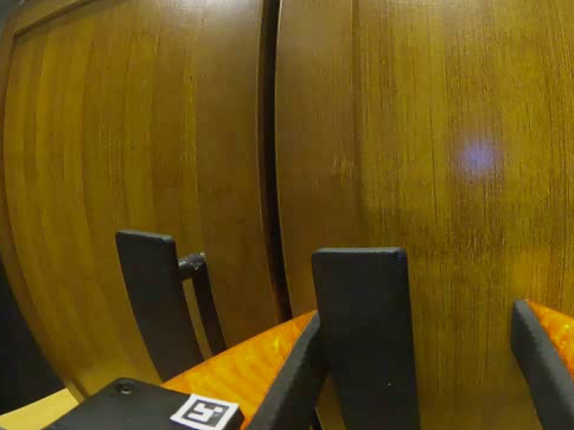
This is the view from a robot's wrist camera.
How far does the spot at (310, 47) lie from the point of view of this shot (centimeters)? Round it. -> It's roughly 13 centimeters from the lens.
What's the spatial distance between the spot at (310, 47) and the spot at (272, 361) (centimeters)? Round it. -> roughly 12 centimeters
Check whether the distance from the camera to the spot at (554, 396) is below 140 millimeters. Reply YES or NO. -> YES
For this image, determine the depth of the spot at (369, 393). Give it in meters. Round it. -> About 0.12 meters from the camera.
